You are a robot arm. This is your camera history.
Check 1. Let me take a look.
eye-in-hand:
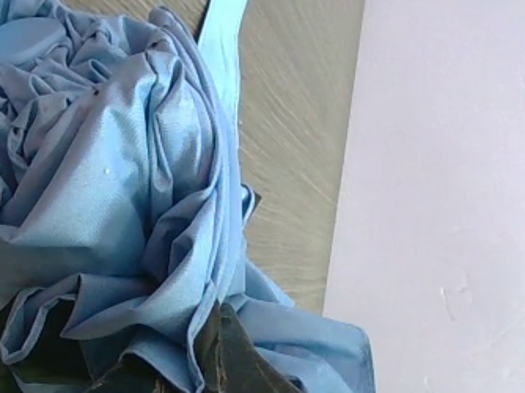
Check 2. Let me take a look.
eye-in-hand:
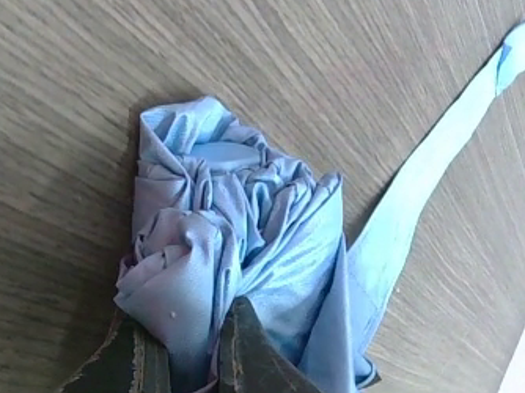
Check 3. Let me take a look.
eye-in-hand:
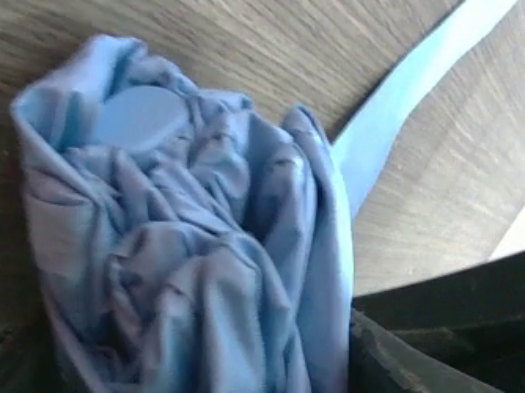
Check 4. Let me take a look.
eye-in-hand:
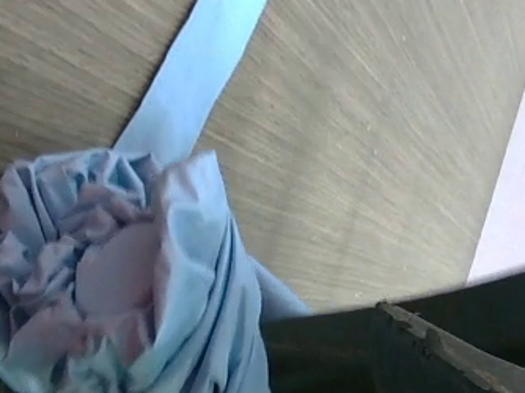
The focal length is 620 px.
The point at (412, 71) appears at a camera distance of 15 in.
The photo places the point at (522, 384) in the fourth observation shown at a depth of 4 in.
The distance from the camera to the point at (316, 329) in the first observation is 6 in.
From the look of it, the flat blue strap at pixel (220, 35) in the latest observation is 8 in from the camera.
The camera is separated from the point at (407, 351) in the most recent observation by 5 in.
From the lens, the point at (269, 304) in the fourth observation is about 7 in away.
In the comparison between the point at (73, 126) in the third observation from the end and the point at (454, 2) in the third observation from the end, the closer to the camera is the point at (73, 126) in the third observation from the end.
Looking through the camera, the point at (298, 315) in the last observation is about 8 in away.
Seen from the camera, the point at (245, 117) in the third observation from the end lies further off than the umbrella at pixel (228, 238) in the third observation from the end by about 2 in.
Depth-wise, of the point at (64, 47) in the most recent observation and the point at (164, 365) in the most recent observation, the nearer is the point at (164, 365) in the most recent observation.
